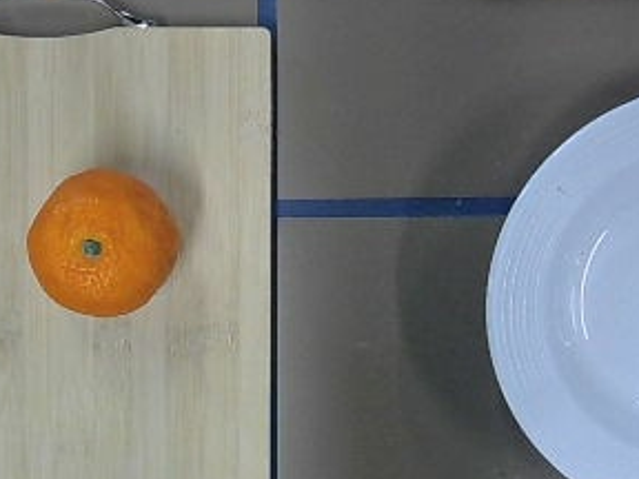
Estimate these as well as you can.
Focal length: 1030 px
Question: Which is nearer in depth, the spot at pixel x=103, y=218 or the spot at pixel x=282, y=260?
Answer: The spot at pixel x=103, y=218.

Question: What is the depth value of the spot at pixel x=325, y=227?
Answer: 55.4 centimeters.

Question: Is the distance from the camera to the orange near x=100, y=242 greater than the distance to the spot at pixel x=480, y=324?
Answer: No.

Question: how far away is the spot at pixel x=393, y=287 from the camera in this shot
Answer: 56.0 centimeters.

Question: Tell me the distance between the camera and the spot at pixel x=356, y=231.
Answer: 55.5 centimeters.

